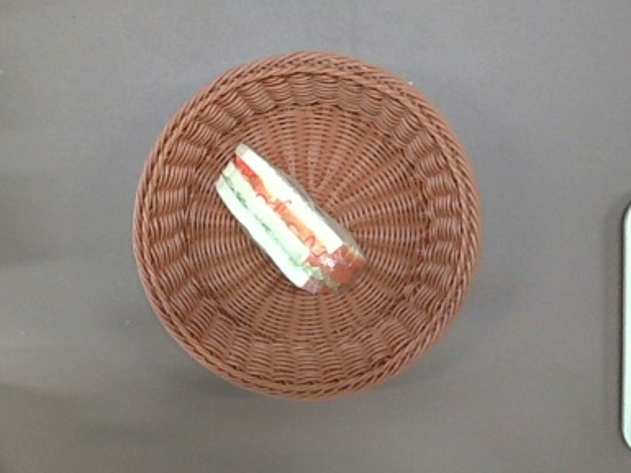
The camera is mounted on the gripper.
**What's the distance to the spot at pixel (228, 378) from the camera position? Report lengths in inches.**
Its depth is about 21.6 in.

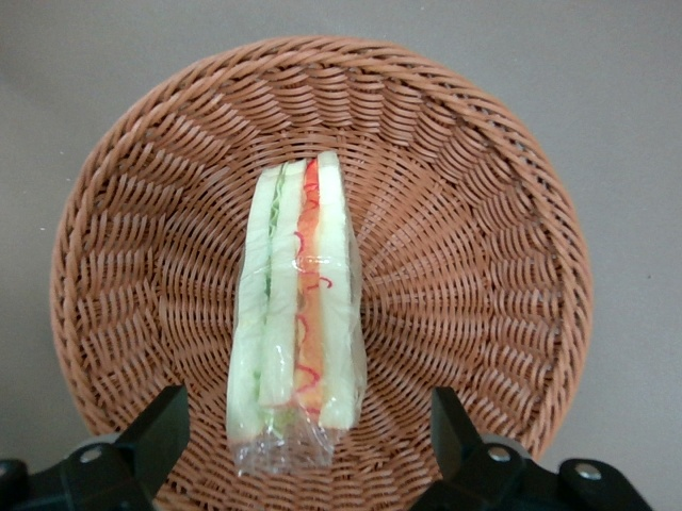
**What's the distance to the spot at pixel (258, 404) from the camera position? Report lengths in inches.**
Its depth is about 6.1 in.

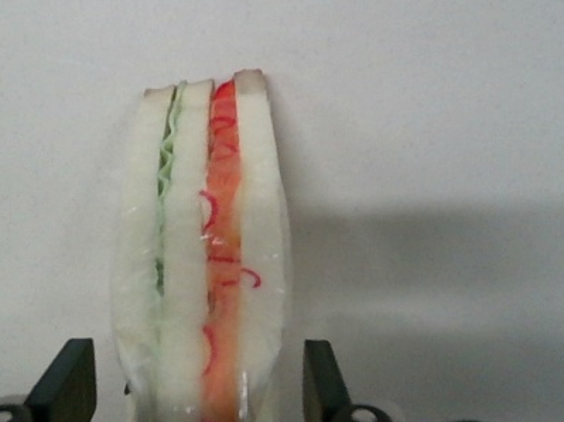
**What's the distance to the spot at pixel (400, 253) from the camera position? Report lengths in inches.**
Its depth is about 8.6 in.

